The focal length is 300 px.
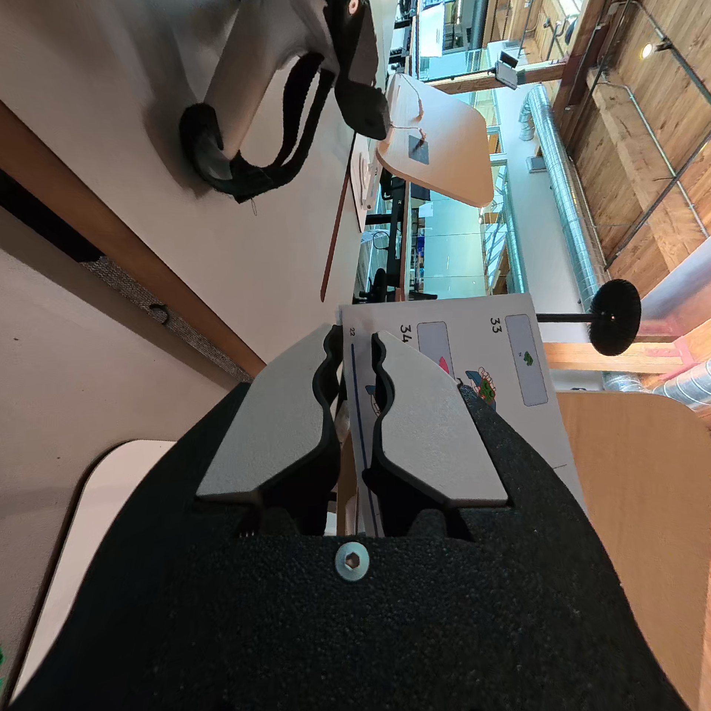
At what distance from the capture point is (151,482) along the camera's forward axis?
6.5 centimetres

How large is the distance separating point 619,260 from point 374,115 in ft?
17.19

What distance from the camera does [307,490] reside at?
0.226ft

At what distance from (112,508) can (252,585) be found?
0.680ft

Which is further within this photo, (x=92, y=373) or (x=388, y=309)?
(x=92, y=373)

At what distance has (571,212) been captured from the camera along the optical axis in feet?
11.88

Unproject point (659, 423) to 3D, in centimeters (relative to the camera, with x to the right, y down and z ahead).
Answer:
(18.7, 4.2, 18.4)

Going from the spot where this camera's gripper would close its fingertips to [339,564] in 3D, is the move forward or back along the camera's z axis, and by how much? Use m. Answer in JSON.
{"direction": "back", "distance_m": 0.093}

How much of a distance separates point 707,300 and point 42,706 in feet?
10.07

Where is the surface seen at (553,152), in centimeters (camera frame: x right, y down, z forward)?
(274.2, -281.9, 414.0)

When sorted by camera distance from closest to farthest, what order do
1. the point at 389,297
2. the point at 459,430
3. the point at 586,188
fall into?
1. the point at 459,430
2. the point at 389,297
3. the point at 586,188

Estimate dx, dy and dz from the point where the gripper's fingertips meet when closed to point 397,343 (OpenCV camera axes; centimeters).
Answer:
(1.6, 0.5, -2.9)

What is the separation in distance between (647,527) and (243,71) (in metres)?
0.36

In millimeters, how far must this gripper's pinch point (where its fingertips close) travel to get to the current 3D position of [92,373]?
163

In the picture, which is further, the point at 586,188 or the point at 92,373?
the point at 586,188

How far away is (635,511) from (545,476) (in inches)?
7.30

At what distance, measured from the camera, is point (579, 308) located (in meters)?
3.87

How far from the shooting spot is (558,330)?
373.8 cm

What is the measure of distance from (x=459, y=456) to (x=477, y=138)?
2.552 feet

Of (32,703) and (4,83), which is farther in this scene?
(4,83)

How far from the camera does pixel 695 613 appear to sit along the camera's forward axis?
7.36 inches

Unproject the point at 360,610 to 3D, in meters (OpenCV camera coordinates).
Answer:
(0.001, 0.038, 0.044)

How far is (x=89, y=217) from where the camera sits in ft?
0.47

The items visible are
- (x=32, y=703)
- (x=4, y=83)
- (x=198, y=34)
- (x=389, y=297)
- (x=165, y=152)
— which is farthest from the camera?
(x=389, y=297)

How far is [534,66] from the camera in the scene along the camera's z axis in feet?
14.64

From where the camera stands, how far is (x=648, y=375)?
264.2 cm

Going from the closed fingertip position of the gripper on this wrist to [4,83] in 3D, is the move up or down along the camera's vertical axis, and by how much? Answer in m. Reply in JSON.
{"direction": "up", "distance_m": 0.083}
